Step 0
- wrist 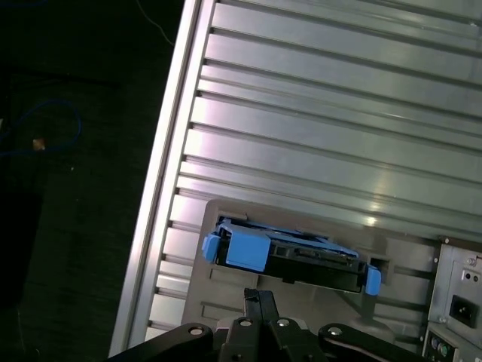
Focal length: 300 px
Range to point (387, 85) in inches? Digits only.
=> 14.2
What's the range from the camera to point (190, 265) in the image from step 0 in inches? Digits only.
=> 13.8
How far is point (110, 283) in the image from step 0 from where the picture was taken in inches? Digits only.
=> 45.7
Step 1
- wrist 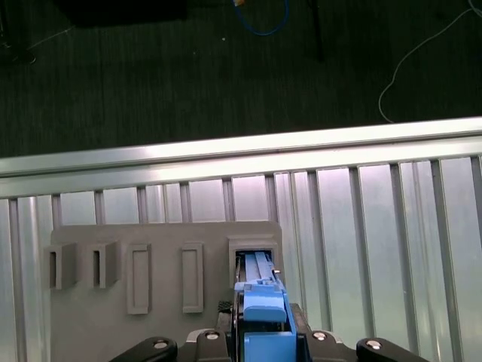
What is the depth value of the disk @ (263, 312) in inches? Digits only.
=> 4.7
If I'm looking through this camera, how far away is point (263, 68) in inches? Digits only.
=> 44.2
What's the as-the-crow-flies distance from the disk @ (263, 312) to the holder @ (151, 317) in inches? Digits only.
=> 7.1
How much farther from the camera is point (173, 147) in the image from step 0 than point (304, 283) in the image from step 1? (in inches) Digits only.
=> 3.1
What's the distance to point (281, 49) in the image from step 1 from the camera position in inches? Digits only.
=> 44.5
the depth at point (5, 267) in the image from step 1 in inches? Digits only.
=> 10.5
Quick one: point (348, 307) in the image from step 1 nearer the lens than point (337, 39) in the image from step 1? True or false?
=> True
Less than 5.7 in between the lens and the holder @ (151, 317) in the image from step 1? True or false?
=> False
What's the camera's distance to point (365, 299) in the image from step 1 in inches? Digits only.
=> 10.8
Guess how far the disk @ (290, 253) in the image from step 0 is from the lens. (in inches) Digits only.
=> 7.8
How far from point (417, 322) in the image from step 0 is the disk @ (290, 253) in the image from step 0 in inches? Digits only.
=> 10.4
